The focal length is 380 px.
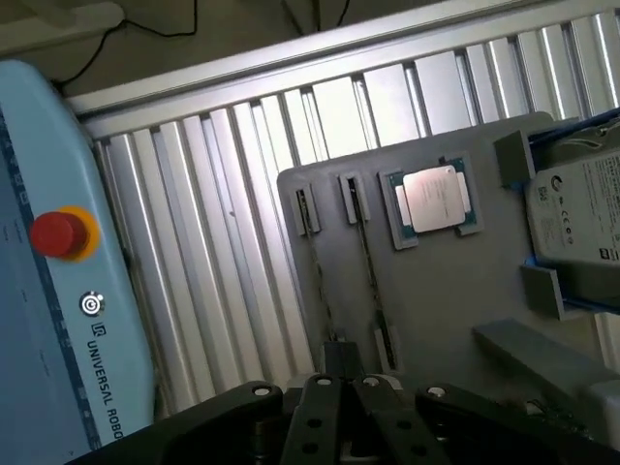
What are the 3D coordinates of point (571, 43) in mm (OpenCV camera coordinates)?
(198, -147, 285)

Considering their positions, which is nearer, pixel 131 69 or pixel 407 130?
pixel 407 130

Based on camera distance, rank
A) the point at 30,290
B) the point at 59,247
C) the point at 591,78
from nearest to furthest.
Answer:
the point at 59,247 → the point at 30,290 → the point at 591,78

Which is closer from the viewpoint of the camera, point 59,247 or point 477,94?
point 59,247

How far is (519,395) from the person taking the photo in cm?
27.7

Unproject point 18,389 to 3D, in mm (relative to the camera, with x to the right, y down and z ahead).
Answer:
(-205, 108, 266)

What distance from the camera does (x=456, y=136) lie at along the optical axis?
0.915 feet

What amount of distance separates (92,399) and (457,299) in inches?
10.52

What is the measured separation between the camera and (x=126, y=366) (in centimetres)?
25.7

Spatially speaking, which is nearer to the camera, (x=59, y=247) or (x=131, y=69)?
(x=59, y=247)

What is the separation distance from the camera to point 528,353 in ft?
0.71

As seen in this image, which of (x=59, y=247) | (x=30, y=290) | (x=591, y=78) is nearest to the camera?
(x=59, y=247)

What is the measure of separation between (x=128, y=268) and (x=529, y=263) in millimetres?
297

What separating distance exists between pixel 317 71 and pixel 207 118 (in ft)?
0.30

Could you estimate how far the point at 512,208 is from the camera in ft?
0.91

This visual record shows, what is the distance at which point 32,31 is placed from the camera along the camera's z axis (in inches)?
45.22

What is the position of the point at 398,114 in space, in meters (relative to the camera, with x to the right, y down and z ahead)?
(0.067, -0.092, 0.286)

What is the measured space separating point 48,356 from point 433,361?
0.28m

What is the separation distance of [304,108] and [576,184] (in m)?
0.19

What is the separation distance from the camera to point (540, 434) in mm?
81

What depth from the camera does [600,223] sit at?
205mm

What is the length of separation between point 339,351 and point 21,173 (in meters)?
0.25

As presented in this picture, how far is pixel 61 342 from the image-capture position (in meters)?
0.26
